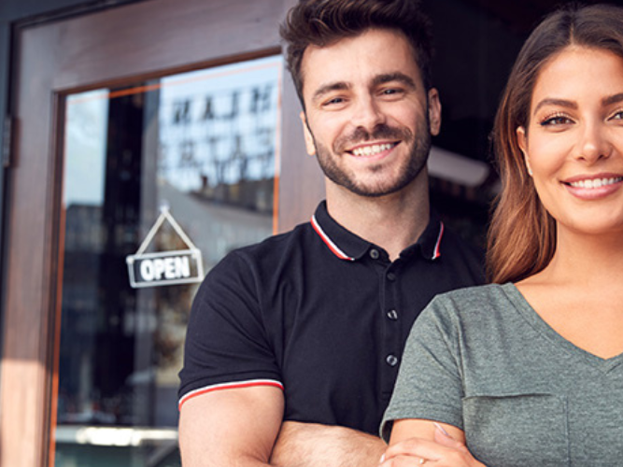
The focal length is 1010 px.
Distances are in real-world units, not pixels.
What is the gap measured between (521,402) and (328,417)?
547mm

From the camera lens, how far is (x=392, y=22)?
83.7 inches

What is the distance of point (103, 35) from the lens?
3.16m

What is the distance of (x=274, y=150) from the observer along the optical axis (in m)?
2.79

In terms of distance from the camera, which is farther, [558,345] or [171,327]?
[171,327]

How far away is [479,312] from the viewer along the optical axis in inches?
60.4

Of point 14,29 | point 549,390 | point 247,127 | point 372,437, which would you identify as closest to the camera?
point 549,390

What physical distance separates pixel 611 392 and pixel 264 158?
5.25 ft

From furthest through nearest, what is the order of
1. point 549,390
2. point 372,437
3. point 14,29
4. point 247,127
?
point 14,29
point 247,127
point 372,437
point 549,390

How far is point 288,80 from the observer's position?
8.97ft

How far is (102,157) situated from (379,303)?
146 centimetres

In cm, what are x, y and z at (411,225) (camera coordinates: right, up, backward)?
(21, 2, -210)

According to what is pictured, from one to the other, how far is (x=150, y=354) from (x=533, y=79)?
1.79 meters

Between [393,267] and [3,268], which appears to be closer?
[393,267]

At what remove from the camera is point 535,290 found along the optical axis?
5.18ft

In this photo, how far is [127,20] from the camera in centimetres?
311

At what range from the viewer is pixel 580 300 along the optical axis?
153 cm

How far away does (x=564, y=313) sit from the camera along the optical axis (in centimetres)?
151

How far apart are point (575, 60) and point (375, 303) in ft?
2.26

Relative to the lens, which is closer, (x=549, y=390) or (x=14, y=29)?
(x=549, y=390)

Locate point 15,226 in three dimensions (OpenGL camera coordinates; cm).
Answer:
(-93, 2, -330)

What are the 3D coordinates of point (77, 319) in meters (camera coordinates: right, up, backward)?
(-0.72, -0.27, -3.19)

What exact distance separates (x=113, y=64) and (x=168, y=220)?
52cm
